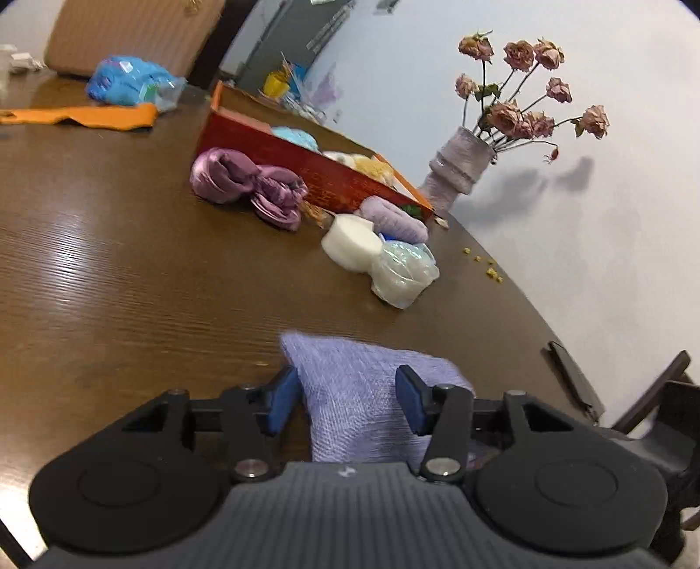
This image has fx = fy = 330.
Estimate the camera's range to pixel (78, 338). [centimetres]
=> 12.1
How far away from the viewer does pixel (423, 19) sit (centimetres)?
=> 133.9
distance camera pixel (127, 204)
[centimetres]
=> 21.0
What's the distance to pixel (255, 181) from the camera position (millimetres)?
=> 295
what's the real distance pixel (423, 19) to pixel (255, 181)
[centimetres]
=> 185.5
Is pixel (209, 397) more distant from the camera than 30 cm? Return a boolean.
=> False
